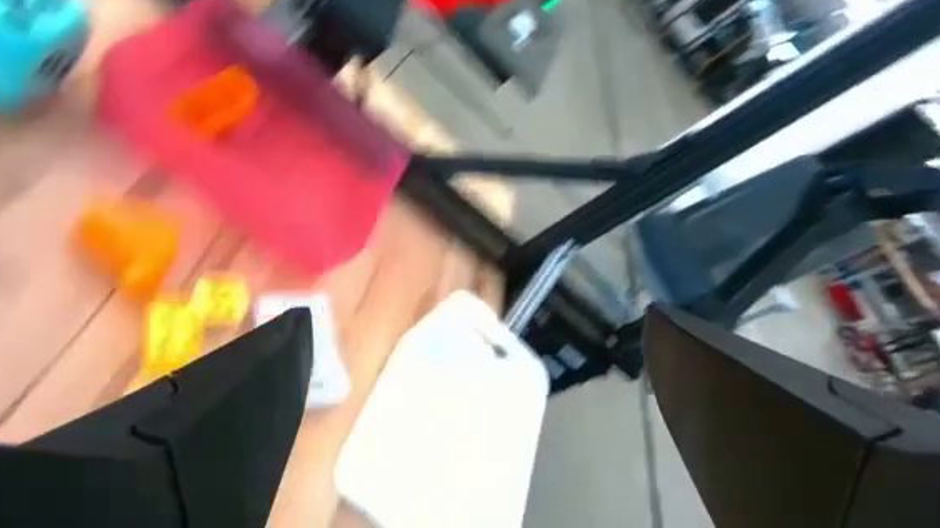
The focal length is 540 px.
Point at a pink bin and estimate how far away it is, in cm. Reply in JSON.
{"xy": [299, 177], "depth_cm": 56.0}
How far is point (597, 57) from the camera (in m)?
5.07
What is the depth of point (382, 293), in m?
0.56
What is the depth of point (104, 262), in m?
0.38
